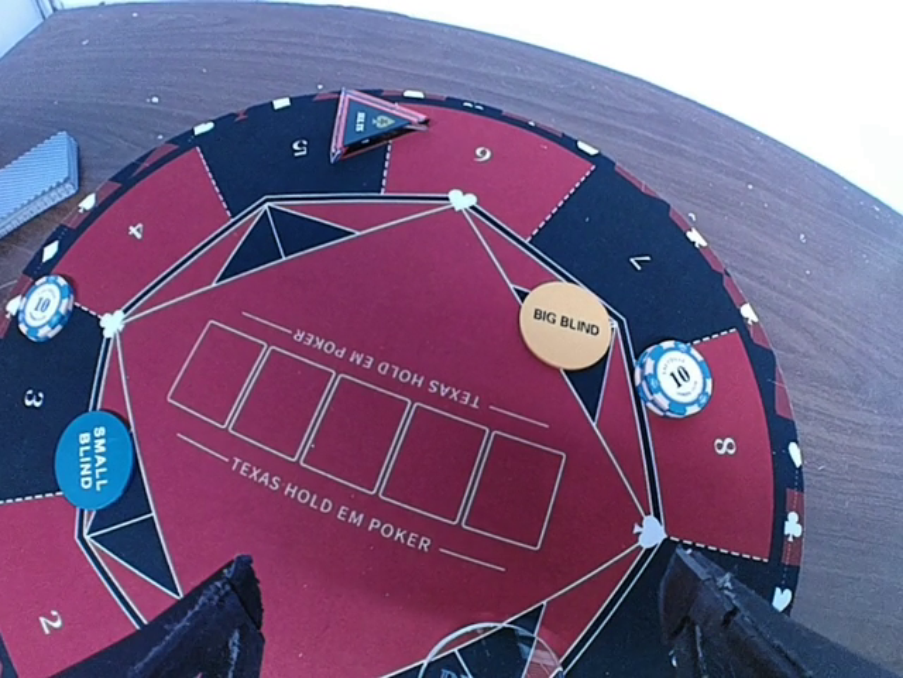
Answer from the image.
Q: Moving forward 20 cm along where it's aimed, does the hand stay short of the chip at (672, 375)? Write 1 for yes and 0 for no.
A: 0
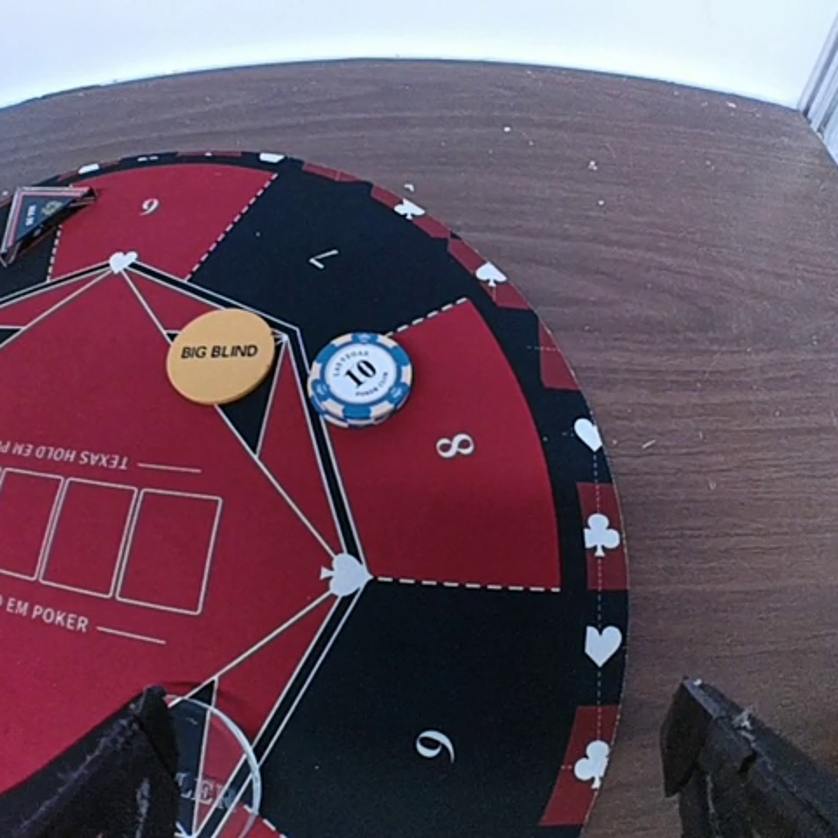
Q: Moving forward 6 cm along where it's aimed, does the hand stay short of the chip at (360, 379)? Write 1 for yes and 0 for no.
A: 1
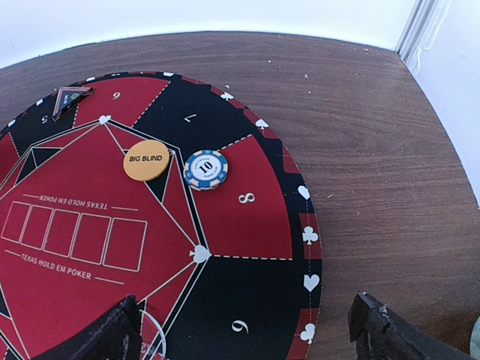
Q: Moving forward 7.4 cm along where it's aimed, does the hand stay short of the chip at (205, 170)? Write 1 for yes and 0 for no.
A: 1
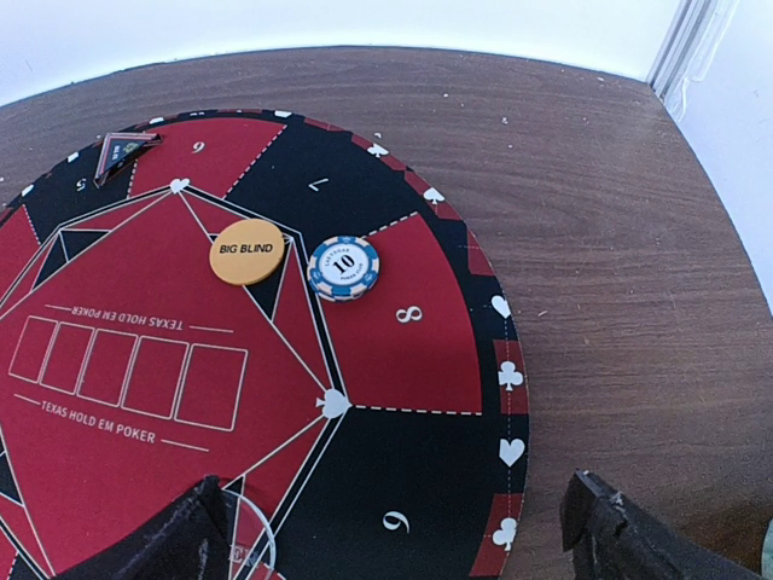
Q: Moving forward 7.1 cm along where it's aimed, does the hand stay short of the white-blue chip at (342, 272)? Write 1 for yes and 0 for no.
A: 1
